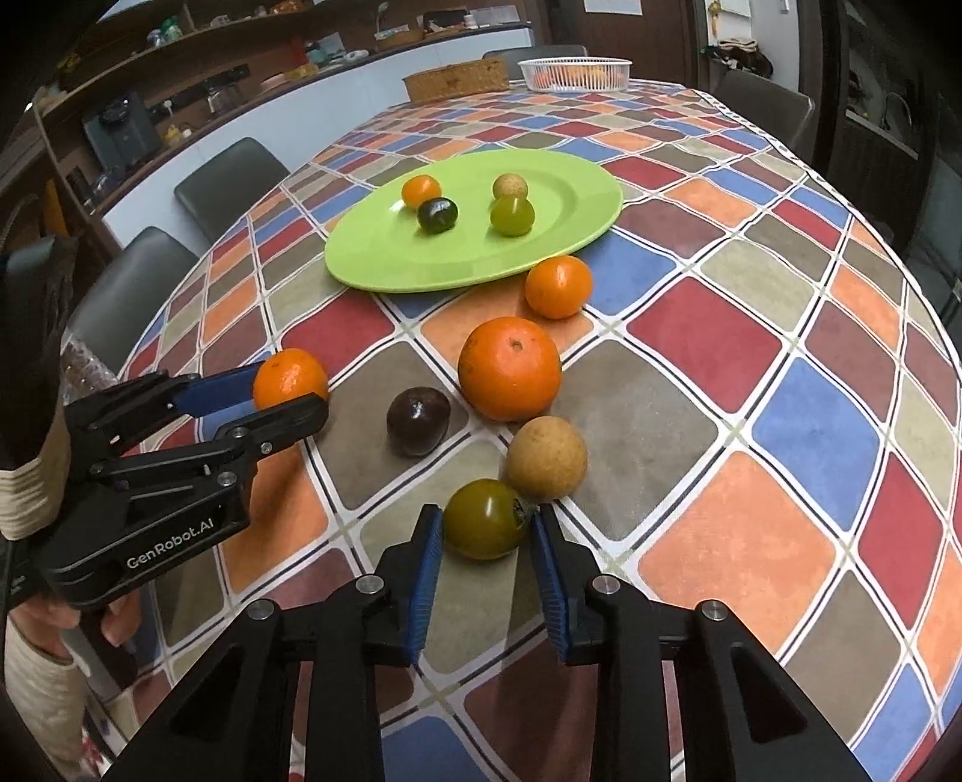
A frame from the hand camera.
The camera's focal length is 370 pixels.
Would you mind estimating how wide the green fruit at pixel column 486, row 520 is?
1.0 in
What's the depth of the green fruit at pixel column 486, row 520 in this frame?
4.4 in
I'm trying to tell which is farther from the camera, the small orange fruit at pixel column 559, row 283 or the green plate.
The green plate
